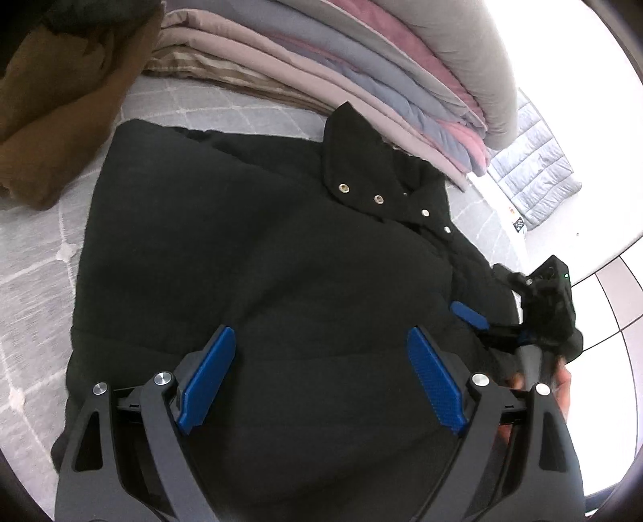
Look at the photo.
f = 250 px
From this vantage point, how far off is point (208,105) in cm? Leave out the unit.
24.6
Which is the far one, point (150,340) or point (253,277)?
point (253,277)
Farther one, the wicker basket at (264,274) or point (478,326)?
not in this picture
